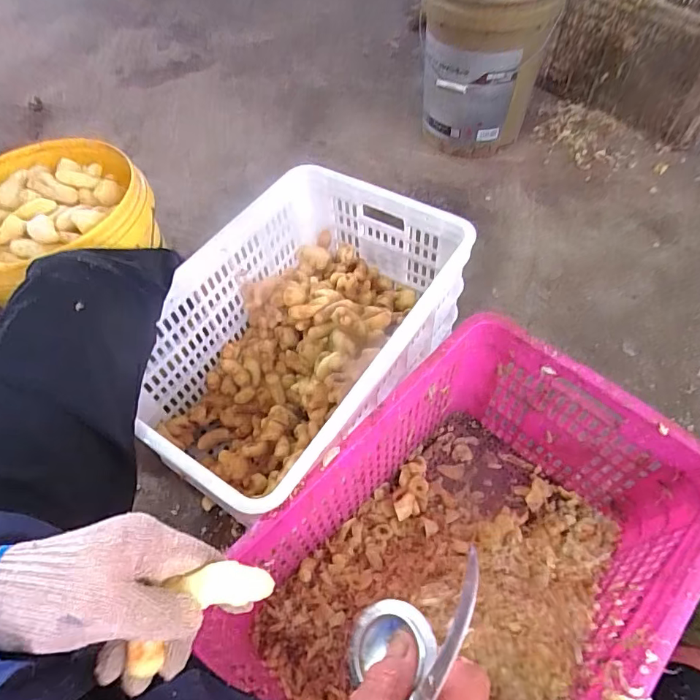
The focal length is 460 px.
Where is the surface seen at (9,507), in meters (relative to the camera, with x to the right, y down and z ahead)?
(-0.305, 0.141, 0.415)

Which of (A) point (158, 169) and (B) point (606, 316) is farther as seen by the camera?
(A) point (158, 169)

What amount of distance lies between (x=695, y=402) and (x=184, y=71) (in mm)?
1745

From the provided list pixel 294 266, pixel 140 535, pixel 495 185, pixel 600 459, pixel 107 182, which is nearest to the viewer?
pixel 140 535

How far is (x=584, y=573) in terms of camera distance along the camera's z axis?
636mm

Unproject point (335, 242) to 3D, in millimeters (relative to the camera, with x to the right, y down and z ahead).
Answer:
(-27, -206, 893)

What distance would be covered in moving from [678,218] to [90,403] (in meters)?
1.21

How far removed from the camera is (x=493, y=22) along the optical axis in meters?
0.99

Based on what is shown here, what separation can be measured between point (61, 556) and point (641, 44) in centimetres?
153.2

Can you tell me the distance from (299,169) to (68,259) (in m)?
0.39

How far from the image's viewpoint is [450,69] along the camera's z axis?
1073mm

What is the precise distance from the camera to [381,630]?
1.033 feet

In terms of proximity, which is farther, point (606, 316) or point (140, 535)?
point (606, 316)

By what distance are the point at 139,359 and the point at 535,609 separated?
556mm

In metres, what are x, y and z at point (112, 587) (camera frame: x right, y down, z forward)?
(-0.149, 0.149, 0.292)

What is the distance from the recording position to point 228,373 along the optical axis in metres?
0.81

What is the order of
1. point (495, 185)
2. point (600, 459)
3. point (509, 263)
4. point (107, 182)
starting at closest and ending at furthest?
point (600, 459) < point (107, 182) < point (509, 263) < point (495, 185)

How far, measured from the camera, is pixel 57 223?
2.208 ft

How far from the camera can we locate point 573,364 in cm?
57.0

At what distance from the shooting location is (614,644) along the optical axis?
46.1 centimetres

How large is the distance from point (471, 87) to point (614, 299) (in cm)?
59.7

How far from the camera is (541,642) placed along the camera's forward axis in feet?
1.67

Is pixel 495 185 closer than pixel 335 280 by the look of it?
No
